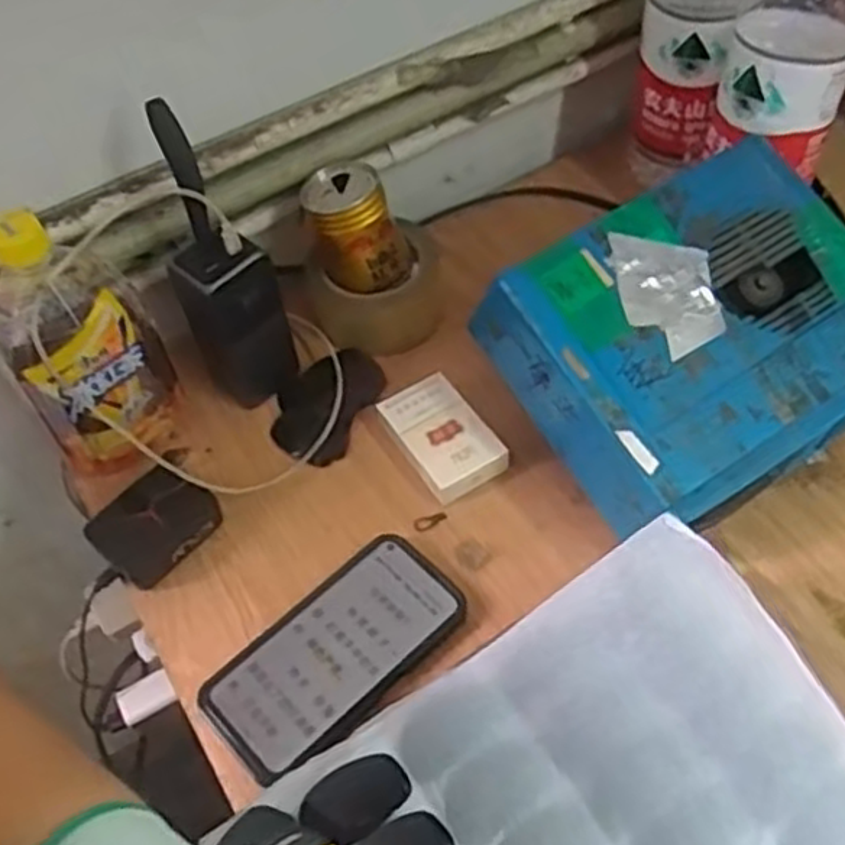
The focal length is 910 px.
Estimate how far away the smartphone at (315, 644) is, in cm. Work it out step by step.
Edge pixels: (232, 749), (439, 569)
True span across the view ≈ 17.1 cm
Apparent span = √((439 - 232)² + (749 - 569)²) = 274 px
Depth = focal length × true span / apparent span = 910 × 17.1 / 274 = 56.8 cm
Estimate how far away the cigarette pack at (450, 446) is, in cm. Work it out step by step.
Edge pixels: (408, 387), (480, 486)
True span across the view ≈ 8.7 cm
Apparent span = √((480 - 408)² + (486 - 387)²) = 122 px
Depth = focal length × true span / apparent span = 910 × 8.7 / 122 = 64.9 cm
